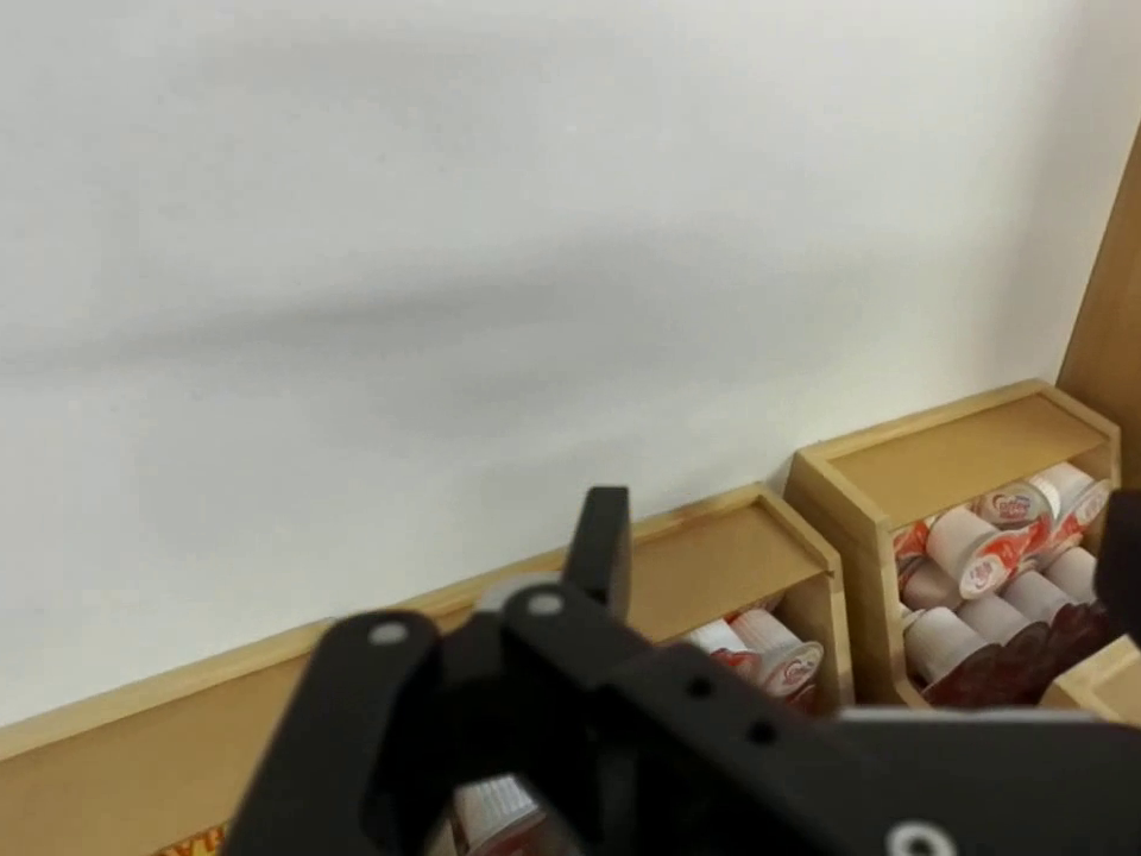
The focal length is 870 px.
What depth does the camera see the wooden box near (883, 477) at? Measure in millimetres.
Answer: Estimated at 352 millimetres.
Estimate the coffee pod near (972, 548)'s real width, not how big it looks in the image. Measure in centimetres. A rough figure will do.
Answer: Somewhere near 4 centimetres.
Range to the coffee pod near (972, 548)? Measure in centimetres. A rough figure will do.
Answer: It's roughly 36 centimetres from the lens.
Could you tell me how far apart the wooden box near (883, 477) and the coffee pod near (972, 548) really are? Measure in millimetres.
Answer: Best guess: 49 millimetres.
